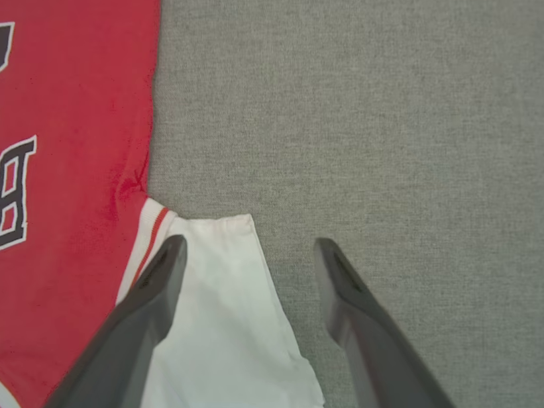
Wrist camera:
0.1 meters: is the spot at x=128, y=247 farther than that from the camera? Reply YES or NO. YES.
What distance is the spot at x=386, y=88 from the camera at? 18.8 centimeters.
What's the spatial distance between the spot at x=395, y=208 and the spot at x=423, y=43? 9.5 centimeters.
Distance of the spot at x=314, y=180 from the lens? 18.1 centimeters.
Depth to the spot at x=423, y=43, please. 19.1 centimeters.
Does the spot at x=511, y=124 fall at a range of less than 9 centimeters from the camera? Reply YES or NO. NO.
